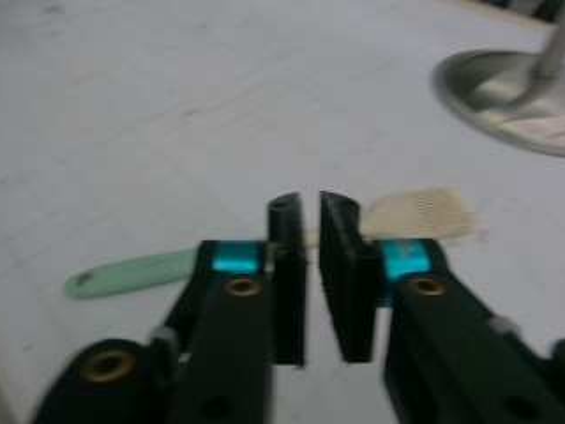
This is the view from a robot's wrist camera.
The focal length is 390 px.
**Question:** Estimate how far from the lens the brush seen at (129, 271) is.
**Answer:** 7.1 inches

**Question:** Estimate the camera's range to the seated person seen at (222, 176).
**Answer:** no seated person in this image

